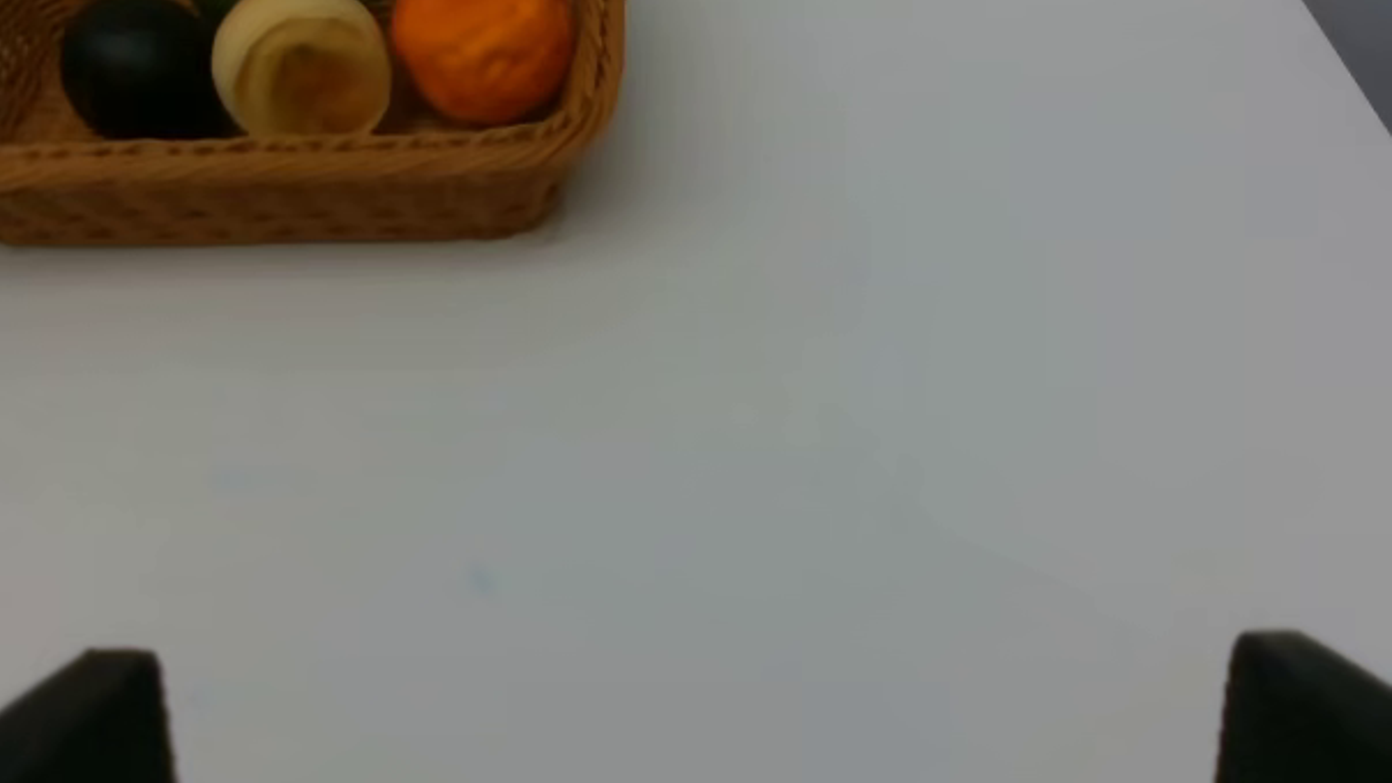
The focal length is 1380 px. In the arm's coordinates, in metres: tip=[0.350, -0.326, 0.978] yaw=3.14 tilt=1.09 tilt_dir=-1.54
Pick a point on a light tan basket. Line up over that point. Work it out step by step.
Light tan basket: at (266, 196)
Spot straight below the gripper: below the picture
Offset right in the picture ≈ -0.161 m
Offset up in the picture ≈ 0.326 m
Picture right, in the arm's axes = (cos(yaw), sin(yaw)) = (cos(3.14), sin(3.14)) = (-1.000, 0.002)
Picture up, in the arm's axes = (-sin(yaw), cos(yaw)) = (-0.002, -1.000)
Move = offset right · picture right + offset up · picture up = -0.161 · (-1.000, 0.002) + 0.326 · (-0.002, -1.000) = (0.160, -0.326) m
Target = tip + move = (0.350, -0.326) + (0.160, -0.326) = (0.510, -0.652) m
Distance to move = √(0.160² + (-0.326)²) = 0.363 m
Already lined up (within 0.02 m)? 0.363 ≥ 0.02, so no
